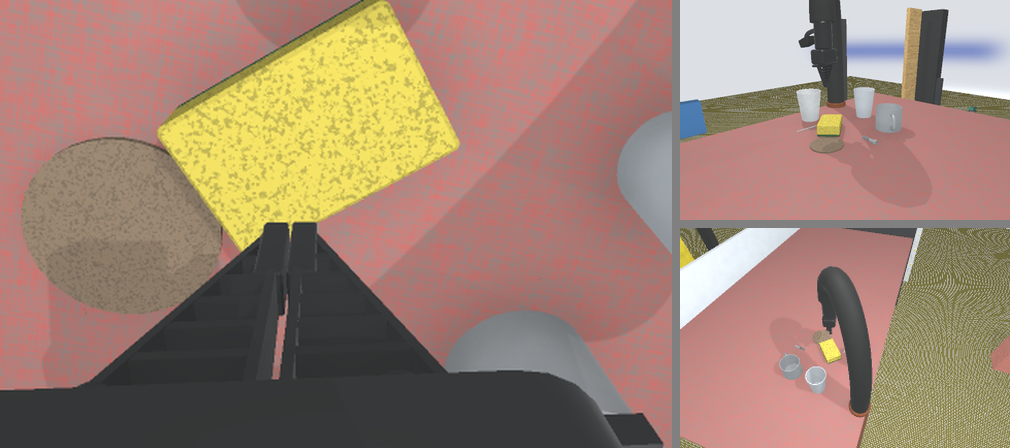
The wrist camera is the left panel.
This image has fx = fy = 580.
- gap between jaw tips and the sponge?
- 4.3 in
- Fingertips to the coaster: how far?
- 7.3 in
